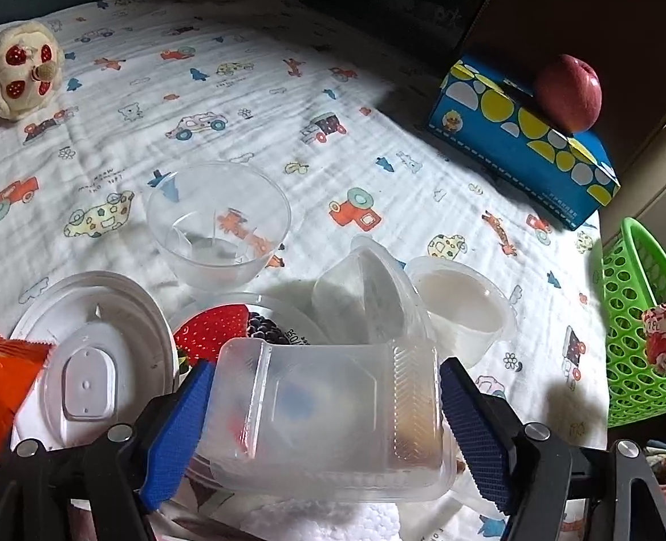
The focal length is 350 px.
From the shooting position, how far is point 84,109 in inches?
8.72

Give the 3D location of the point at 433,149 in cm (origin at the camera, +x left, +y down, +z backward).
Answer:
(-10.4, -12.4, -33.7)

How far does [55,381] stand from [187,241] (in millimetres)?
106

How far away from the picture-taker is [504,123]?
0.998 ft

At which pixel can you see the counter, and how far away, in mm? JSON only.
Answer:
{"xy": [268, 101], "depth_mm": 296}

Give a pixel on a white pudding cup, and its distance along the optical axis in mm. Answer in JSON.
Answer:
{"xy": [463, 310], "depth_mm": 167}

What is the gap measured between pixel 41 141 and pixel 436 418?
31.1cm

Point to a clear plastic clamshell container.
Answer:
[327, 419]

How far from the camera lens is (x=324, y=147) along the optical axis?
0.278m

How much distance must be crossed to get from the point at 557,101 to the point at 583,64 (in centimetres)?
7.2

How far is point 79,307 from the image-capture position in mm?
136

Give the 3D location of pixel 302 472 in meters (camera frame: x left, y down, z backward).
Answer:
(0.010, 0.067, -0.103)

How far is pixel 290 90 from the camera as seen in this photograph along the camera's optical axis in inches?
12.67

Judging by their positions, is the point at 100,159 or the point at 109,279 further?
the point at 100,159

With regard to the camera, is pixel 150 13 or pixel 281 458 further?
pixel 150 13

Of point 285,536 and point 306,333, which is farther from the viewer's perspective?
point 306,333

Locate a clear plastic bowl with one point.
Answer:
(219, 219)

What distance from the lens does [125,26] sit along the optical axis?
333 millimetres

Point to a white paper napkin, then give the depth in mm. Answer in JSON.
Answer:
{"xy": [327, 527], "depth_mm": 105}

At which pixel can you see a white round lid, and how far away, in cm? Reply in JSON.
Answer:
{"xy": [92, 338], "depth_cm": 13.5}

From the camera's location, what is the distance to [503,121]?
0.303 metres

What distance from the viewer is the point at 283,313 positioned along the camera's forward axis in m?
0.162

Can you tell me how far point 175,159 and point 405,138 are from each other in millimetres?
220
